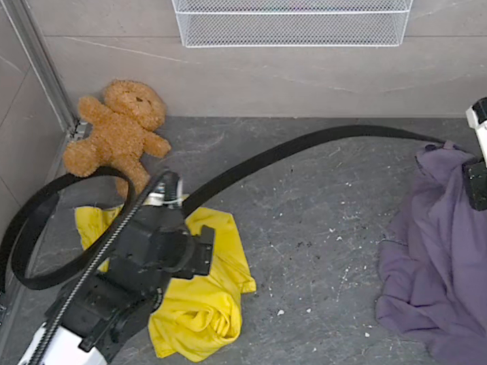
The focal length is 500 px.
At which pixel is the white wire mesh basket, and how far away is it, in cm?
(205, 1), 91.0 cm
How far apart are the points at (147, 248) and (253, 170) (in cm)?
46.2
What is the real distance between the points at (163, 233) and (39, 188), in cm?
61.0
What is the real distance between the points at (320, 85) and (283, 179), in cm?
24.9
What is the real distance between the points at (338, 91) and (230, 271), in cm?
51.4
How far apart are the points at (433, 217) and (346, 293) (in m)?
0.25
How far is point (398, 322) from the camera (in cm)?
88.7
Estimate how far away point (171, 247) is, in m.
0.57
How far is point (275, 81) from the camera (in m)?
1.18
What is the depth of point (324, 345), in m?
0.88
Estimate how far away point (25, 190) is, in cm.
104.3
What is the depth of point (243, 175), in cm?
98.0
